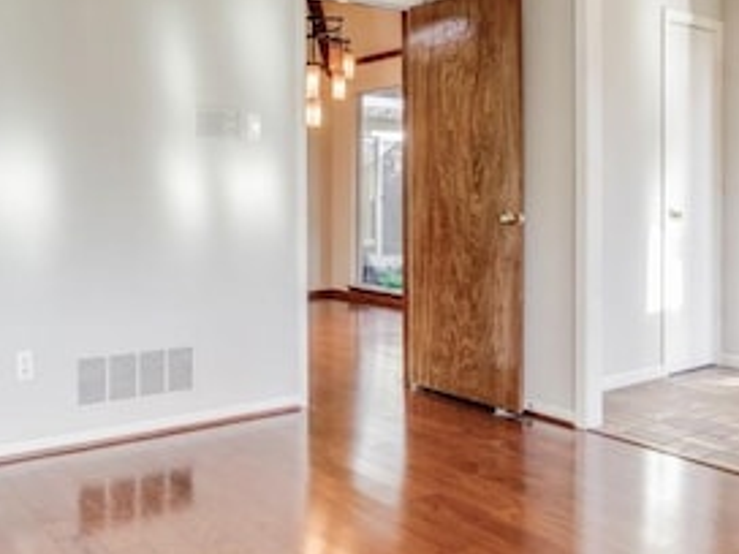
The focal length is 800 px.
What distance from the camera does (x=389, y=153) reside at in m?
8.32

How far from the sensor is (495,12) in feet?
14.0

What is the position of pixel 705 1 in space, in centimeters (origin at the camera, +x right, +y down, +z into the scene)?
(221, -186, 543)

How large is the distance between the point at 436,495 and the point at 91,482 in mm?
1390

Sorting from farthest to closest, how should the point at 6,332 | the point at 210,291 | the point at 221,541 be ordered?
the point at 210,291, the point at 6,332, the point at 221,541

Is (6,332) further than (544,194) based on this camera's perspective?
No

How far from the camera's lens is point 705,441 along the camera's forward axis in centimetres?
404

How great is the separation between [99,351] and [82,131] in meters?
1.03

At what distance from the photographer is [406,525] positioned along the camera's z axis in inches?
116

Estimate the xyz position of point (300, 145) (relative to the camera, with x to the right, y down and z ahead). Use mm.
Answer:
(-388, -721, 4244)

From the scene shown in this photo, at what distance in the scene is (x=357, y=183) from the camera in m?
8.19

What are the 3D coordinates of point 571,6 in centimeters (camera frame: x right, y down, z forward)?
(100, -138, 405)

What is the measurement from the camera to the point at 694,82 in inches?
212

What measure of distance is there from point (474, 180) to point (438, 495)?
1.88 m

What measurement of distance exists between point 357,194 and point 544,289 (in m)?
4.14

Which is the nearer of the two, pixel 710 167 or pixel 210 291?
pixel 210 291

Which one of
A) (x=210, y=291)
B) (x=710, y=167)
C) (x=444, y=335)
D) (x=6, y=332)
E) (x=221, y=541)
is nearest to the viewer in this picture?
(x=221, y=541)

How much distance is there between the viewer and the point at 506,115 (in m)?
4.30

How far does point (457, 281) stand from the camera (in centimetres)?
463

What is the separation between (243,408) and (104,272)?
1049 millimetres

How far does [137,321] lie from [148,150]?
825 mm

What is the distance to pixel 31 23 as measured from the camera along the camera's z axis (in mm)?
3278
